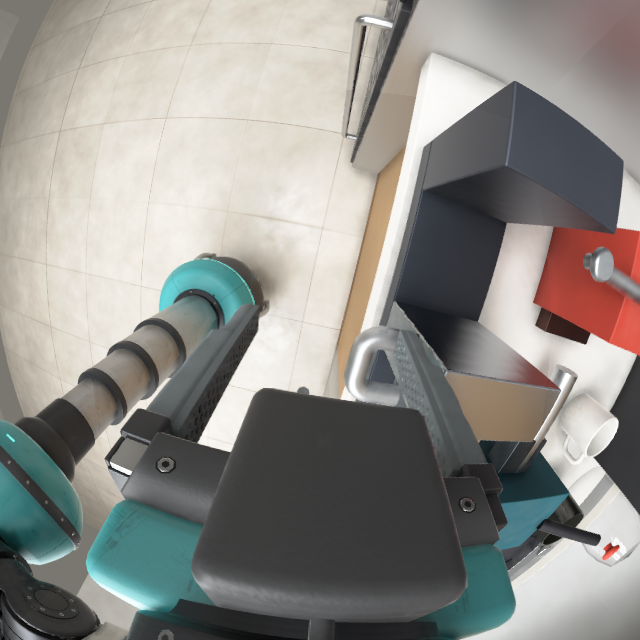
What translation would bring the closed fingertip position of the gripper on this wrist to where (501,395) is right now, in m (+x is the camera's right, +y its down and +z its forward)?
(0.114, 0.043, -0.006)

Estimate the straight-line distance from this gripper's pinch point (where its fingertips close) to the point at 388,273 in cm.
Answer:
18.7

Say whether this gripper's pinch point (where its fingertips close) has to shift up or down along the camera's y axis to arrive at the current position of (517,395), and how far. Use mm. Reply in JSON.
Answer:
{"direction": "down", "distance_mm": 45}

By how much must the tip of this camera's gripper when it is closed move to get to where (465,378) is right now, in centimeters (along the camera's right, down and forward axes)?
(8.2, 2.9, -1.0)

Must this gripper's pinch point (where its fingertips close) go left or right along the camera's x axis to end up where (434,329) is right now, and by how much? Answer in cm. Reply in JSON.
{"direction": "right", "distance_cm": 9.1}

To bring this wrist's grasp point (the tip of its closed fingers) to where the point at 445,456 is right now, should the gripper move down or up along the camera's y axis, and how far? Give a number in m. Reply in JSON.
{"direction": "down", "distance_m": 0.038}

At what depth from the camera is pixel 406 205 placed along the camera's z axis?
0.304 m

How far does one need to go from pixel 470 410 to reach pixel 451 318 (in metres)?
0.143

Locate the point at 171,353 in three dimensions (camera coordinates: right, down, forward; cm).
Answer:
(-34.0, 7.7, 61.0)

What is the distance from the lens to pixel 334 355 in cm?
130.9

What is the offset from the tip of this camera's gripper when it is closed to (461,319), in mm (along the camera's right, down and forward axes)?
(151, -6, 128)

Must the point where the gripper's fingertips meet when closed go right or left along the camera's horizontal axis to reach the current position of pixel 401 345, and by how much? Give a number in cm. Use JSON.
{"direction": "right", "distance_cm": 4.0}

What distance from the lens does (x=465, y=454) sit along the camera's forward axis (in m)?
0.079

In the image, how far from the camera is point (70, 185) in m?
1.100

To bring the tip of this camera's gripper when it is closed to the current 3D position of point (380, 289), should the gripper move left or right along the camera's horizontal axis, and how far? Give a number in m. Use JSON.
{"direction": "right", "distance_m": 0.066}

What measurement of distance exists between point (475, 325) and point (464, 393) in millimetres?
152

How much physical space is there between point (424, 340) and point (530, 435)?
11.9cm

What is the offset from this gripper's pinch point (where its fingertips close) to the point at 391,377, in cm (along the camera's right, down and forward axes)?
(8.0, 6.2, 16.7)

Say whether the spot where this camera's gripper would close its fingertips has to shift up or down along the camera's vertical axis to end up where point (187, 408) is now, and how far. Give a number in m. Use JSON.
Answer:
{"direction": "down", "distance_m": 0.022}

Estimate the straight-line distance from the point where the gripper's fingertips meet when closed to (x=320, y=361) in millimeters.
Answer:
1212
